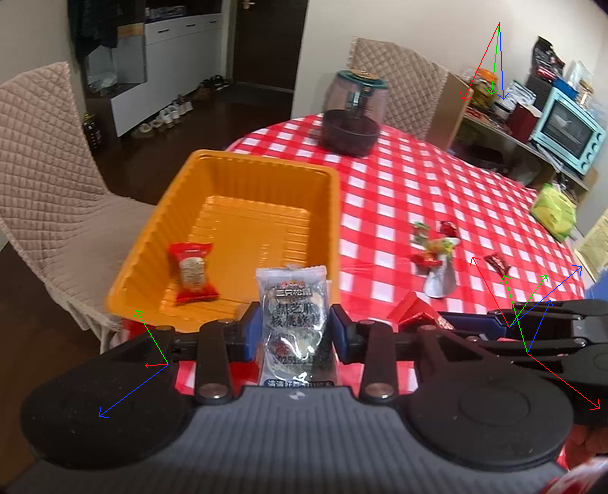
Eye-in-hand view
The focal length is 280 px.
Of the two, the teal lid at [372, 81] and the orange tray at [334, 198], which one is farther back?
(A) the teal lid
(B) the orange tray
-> A
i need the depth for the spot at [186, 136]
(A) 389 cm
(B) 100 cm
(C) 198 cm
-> C
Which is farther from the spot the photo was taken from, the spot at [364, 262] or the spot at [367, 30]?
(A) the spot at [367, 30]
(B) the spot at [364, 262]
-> A
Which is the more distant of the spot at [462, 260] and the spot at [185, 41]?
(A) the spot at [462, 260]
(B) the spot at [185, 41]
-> B
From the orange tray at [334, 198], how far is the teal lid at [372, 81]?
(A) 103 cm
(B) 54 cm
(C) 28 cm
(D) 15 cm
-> C
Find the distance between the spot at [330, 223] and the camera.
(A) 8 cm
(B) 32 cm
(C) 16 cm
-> B
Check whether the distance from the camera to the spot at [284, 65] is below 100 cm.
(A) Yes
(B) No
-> B
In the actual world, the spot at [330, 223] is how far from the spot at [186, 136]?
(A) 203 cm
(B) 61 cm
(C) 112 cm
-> A
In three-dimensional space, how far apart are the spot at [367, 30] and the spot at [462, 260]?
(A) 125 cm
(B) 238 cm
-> A
